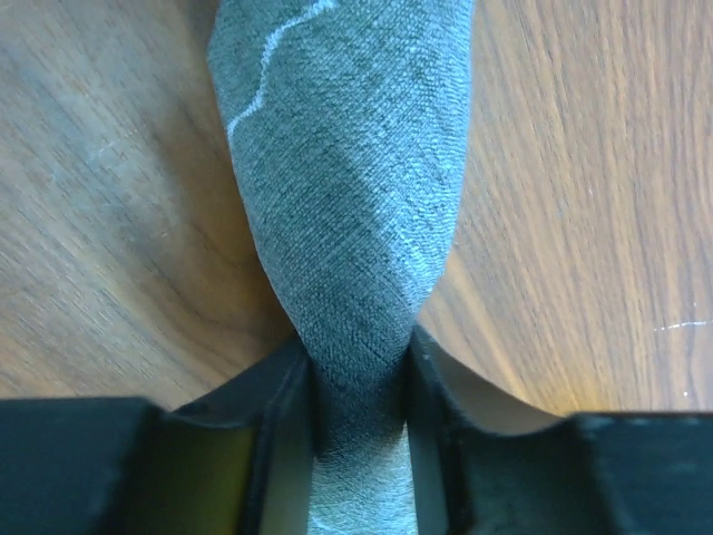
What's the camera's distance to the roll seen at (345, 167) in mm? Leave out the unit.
91

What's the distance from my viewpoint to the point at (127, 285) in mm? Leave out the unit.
130

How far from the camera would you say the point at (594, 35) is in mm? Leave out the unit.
140

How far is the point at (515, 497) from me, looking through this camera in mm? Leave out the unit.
46

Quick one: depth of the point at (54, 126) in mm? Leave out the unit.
107

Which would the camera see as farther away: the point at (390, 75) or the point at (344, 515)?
point at (344, 515)

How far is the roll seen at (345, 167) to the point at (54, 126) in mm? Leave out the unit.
76

